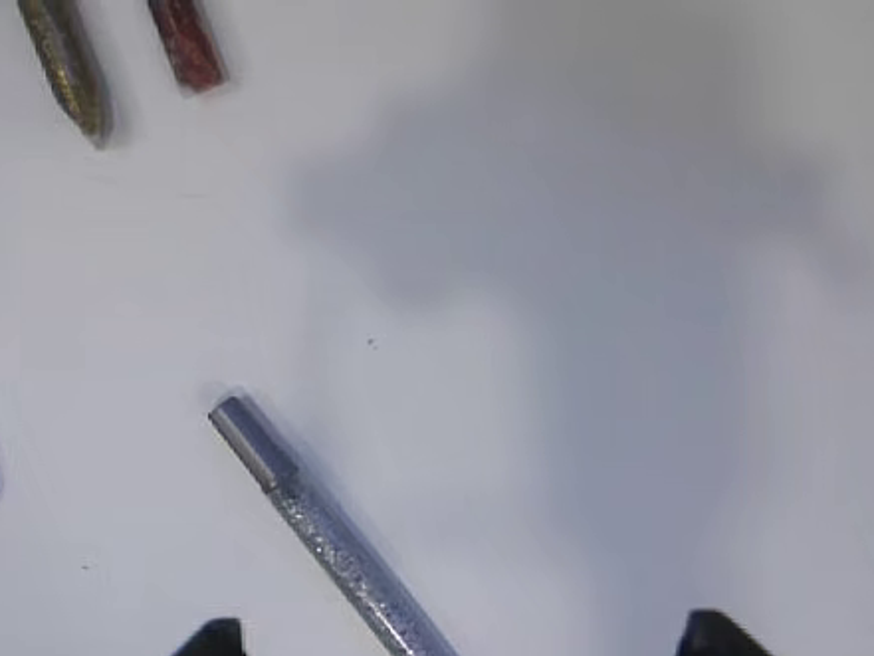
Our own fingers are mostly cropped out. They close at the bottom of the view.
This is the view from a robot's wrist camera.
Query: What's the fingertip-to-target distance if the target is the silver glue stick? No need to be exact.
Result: 20 centimetres away.
